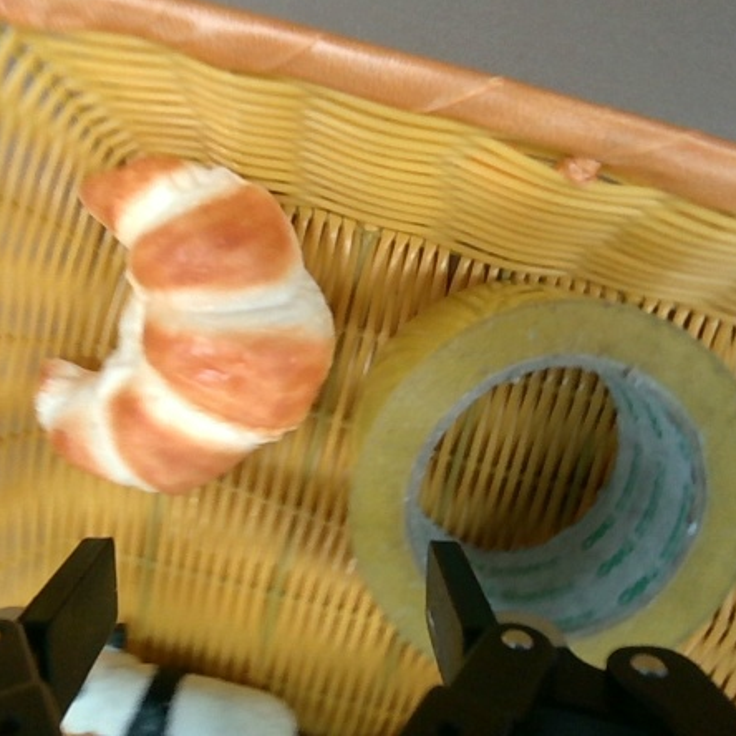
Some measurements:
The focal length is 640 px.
Q1. Is nudging the tape at (648, 562) to the right in the camera frame the way to close the gap between it and the gripper?
A1. No

Q2. Measured horizontally, which side edge of the photo is a shorter distance from the tape at (648, 562): right or left?
A2. Right

